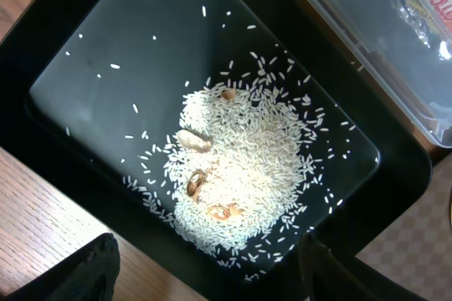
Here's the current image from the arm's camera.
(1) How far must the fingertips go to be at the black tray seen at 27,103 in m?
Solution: The black tray seen at 27,103 is 0.182 m away.
